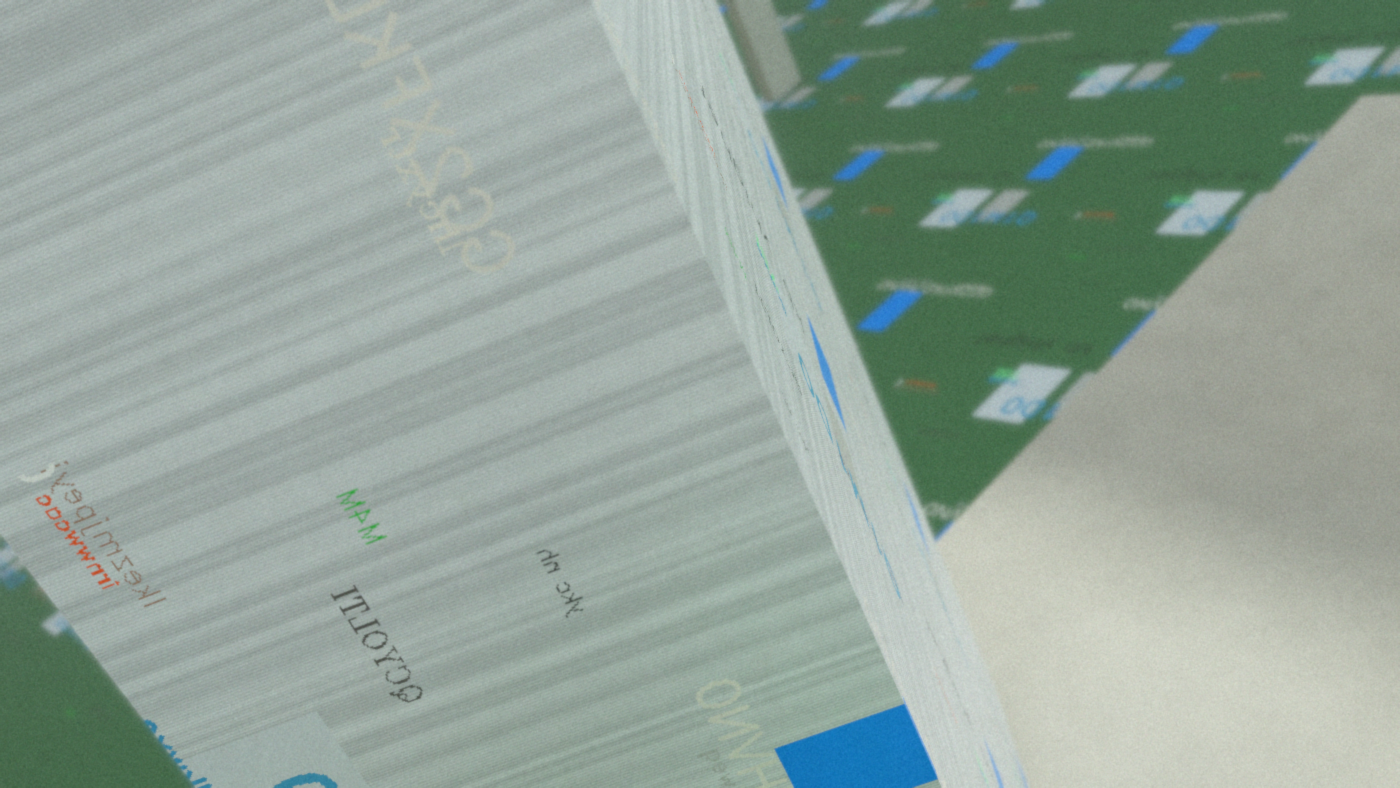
For this image, is the camera closer to point (1180, 527) or not, when compared with point (150, 607)? Reply YES or NO.
NO

Roughly how far is point (293, 279) from point (1180, 527) in the actual scene? Write numbers in words.
thirteen inches

Can you tell how far point (52, 347) is from the camera? Write numbers in words.
four inches

Is it point (408, 523) or point (890, 117) that's closer to the camera?
point (408, 523)

